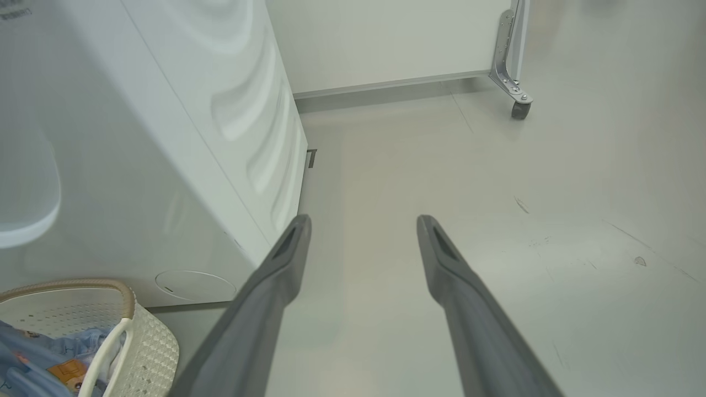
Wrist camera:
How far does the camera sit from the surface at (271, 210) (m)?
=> That's 0.414 m.
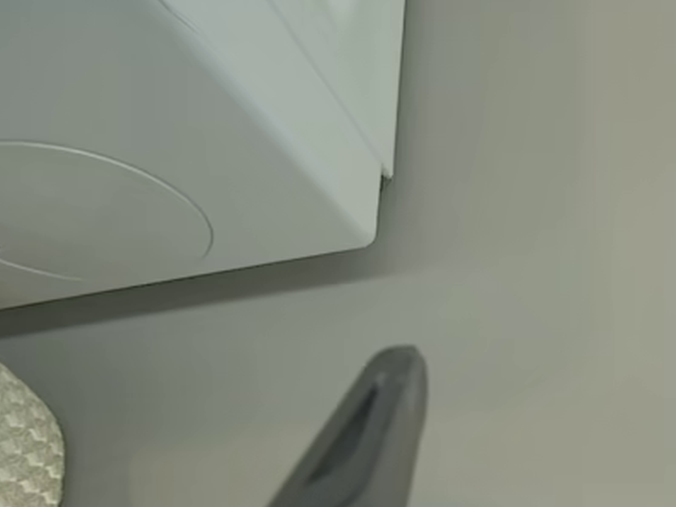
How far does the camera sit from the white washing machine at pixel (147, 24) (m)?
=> That's 0.280 m.
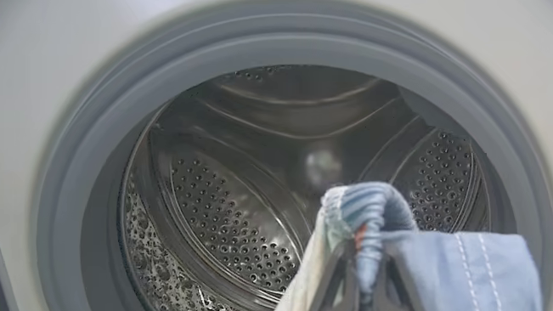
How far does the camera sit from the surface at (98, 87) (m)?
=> That's 0.242 m.
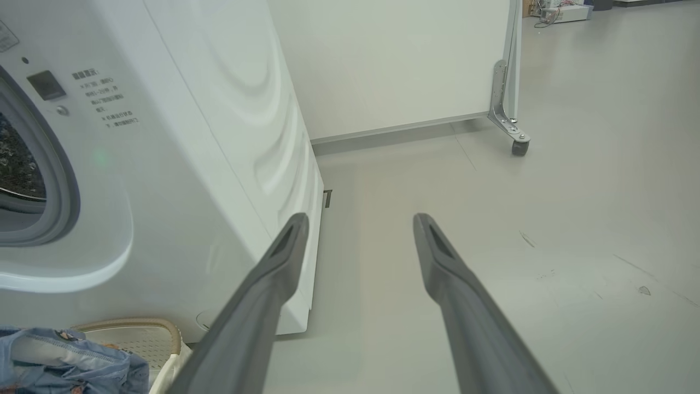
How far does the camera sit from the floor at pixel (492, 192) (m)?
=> That's 0.656 m.
